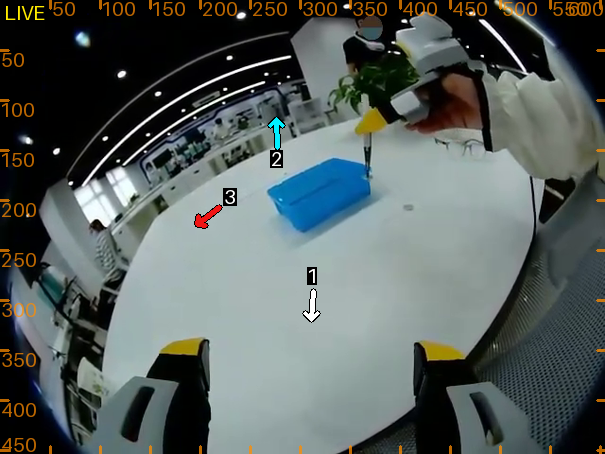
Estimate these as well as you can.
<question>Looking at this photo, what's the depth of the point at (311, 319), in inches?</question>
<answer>Roughly 8 in from the viewpoint.</answer>
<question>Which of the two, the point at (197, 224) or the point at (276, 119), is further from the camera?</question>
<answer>Farther: the point at (276, 119)</answer>
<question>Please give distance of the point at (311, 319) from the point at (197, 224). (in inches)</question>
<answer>About 19 in, straight-line.</answer>
